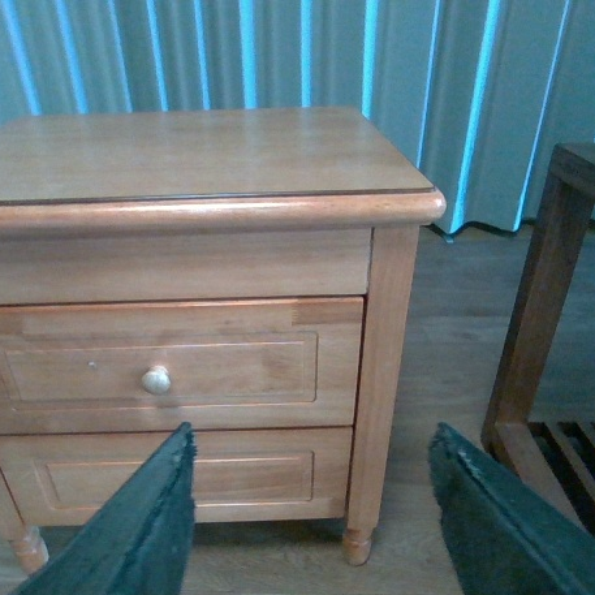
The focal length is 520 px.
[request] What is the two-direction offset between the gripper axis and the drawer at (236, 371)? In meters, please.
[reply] 0.03 m left, 0.21 m down
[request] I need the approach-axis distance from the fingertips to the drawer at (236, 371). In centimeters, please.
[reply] 31 cm
